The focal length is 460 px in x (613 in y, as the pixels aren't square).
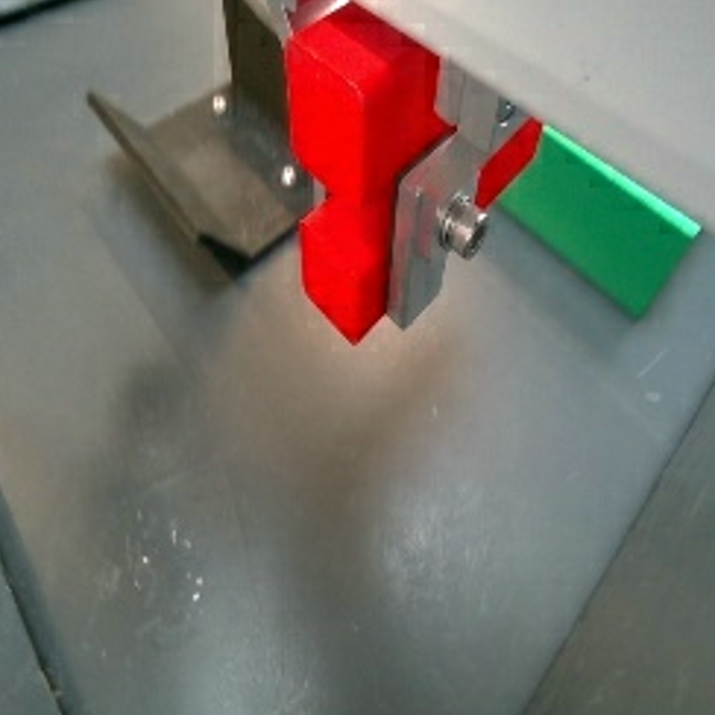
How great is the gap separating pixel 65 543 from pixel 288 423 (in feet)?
0.33

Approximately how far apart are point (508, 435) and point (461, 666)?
0.08 m

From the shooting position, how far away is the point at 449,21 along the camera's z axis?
75mm

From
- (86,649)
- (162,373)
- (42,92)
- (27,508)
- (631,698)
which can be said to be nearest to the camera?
(631,698)

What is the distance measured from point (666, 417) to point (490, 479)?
9.9cm

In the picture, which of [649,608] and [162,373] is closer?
[649,608]

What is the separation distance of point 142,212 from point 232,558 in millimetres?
175

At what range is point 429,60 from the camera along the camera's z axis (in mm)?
103

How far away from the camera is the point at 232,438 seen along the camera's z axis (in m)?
0.21

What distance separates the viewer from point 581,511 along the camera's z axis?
0.21m

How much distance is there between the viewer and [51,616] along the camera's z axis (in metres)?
0.17

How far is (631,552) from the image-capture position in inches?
7.49

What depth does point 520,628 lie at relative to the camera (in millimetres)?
185

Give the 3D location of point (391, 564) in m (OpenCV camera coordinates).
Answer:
(0.014, 0.065, 0.193)

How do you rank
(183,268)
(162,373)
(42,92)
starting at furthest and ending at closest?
(42,92), (183,268), (162,373)

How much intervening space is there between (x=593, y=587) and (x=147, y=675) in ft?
0.59

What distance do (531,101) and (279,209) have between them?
0.22 m

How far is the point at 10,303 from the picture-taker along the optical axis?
24.0cm

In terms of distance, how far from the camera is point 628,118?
0.204 feet

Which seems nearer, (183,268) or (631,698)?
(631,698)

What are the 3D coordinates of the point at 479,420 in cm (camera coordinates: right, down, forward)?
(6.0, 2.3, 22.7)

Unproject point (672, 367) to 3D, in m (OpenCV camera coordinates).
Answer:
(0.169, 0.004, 0.248)

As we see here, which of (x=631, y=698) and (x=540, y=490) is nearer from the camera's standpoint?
(x=631, y=698)
